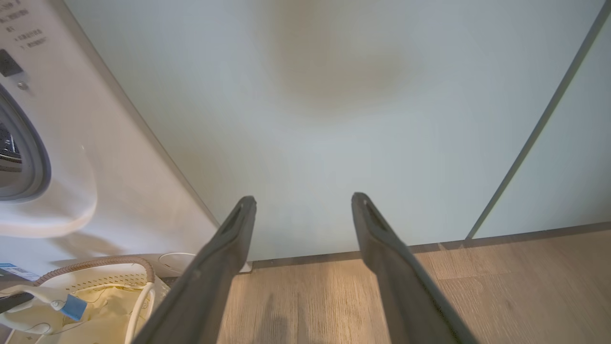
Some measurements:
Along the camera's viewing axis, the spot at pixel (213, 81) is 19.6 centimetres out.
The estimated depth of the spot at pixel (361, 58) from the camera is 18.6 centimetres.
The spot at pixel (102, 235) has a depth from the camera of 37.0 centimetres.
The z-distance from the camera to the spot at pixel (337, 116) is 22.5 centimetres.
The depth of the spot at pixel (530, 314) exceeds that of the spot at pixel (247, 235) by 29.6 centimetres.
